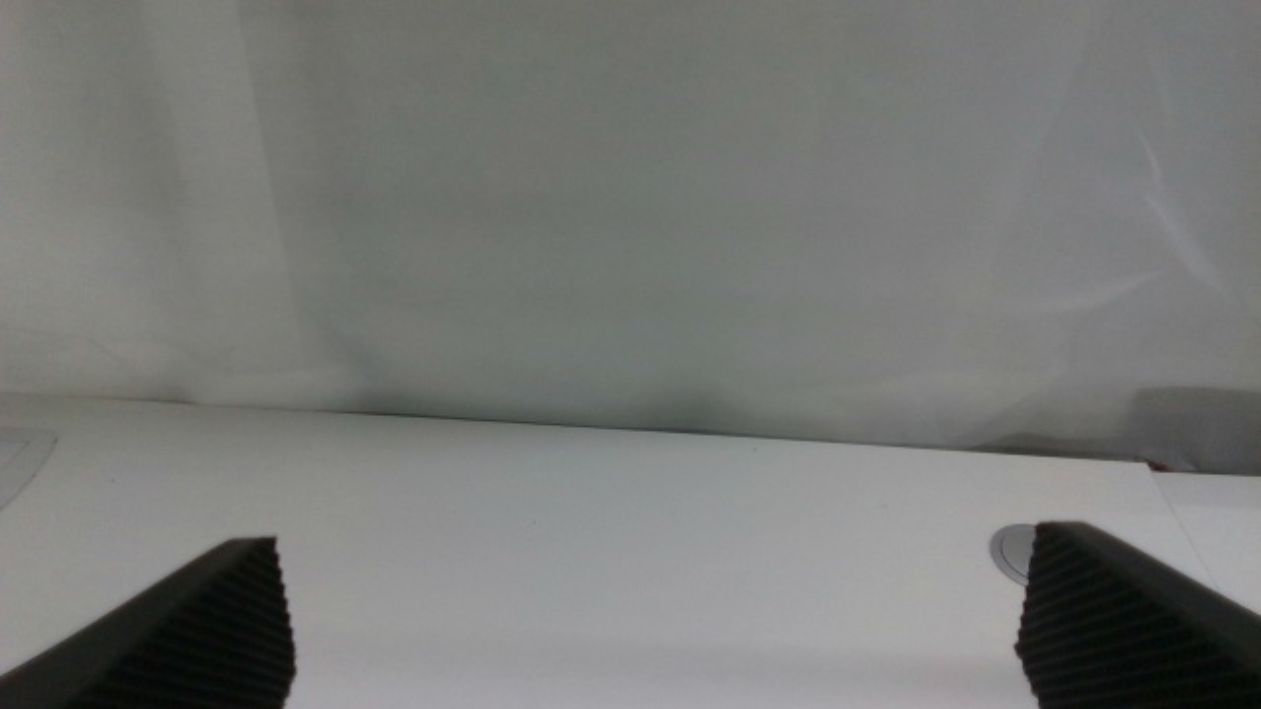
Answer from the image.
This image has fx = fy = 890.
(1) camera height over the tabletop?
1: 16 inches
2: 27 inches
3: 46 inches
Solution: 1
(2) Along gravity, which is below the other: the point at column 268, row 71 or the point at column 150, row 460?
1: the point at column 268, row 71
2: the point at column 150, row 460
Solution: 2
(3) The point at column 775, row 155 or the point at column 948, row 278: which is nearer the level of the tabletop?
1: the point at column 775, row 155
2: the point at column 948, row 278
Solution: 2
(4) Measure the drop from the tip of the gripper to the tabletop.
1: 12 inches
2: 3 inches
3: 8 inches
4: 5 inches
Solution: 1
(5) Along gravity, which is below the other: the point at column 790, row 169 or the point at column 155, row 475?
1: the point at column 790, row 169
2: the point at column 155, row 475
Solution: 2
